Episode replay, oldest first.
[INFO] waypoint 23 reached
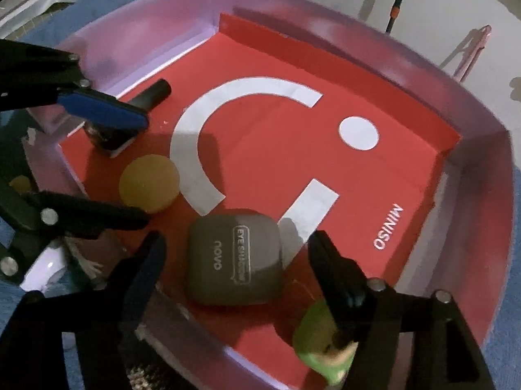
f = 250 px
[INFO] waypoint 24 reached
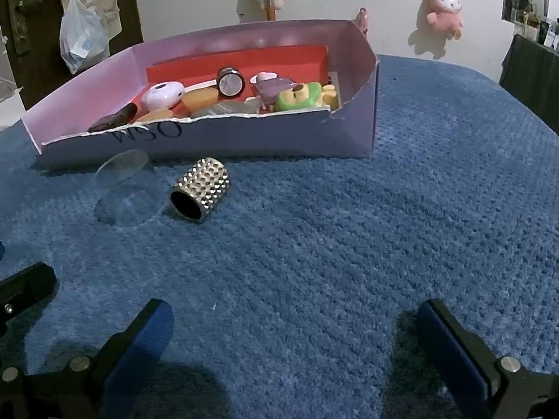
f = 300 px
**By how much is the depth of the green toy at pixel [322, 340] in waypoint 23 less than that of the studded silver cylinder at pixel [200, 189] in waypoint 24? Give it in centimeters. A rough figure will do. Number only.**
7

